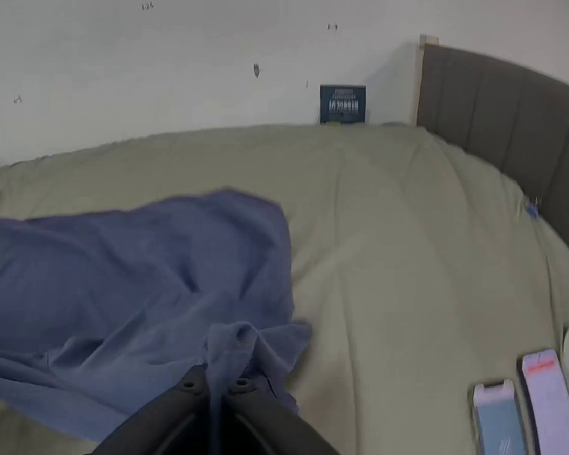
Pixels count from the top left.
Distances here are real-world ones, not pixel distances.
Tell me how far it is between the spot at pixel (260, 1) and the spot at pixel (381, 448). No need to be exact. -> 111 centimeters
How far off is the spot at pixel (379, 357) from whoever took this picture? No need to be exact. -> 28 centimeters
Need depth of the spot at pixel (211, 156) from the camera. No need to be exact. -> 71 centimeters
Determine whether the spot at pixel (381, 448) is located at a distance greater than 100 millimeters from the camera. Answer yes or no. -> yes
